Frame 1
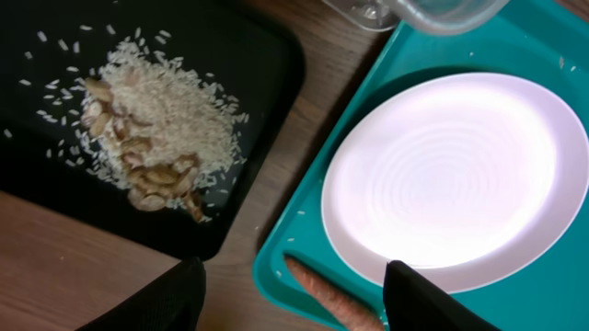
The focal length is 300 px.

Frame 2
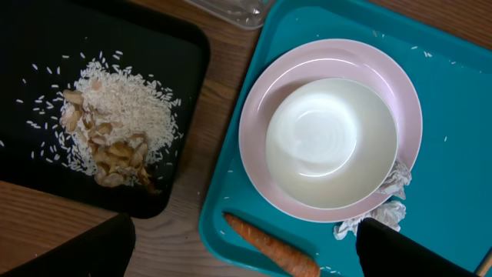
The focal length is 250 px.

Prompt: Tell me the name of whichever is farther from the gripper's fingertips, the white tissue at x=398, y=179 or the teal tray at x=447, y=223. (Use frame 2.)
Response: teal tray

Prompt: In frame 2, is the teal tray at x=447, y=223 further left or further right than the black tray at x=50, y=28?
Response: right

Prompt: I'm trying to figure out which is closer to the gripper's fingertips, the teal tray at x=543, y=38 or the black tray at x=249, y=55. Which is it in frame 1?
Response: black tray

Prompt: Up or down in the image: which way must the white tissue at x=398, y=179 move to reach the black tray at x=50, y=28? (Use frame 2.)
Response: up

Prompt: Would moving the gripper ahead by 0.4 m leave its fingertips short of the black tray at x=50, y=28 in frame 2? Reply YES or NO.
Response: NO.

